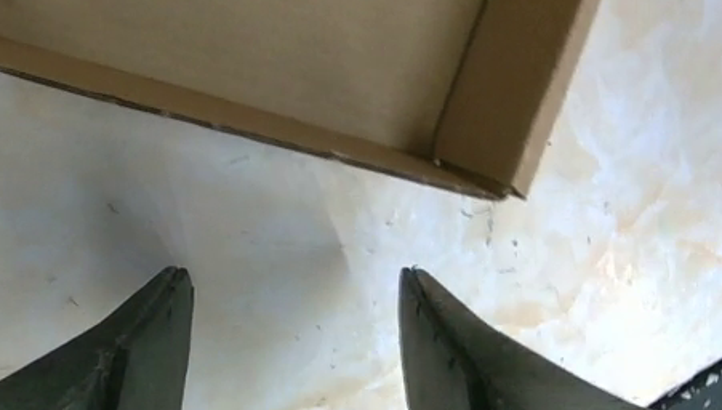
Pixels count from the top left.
**How much more depth does the surface at (264, 338) have than the surface at (453, 353) in cm?**
6.5 centimeters.

**The surface at (369, 93) is how far from the camera in cm?**
15.7 centimeters.

**If I'm looking through this camera, how far away is the surface at (164, 213) in cm?**
14.5 centimeters.

**If you measured straight from the surface at (164, 213) to the surface at (264, 338) with a ruler, what would you get in cm?**
4.0 centimeters.

**From the camera's point of view, is the surface at (492, 130) more than 7 centimeters away?**
Yep.

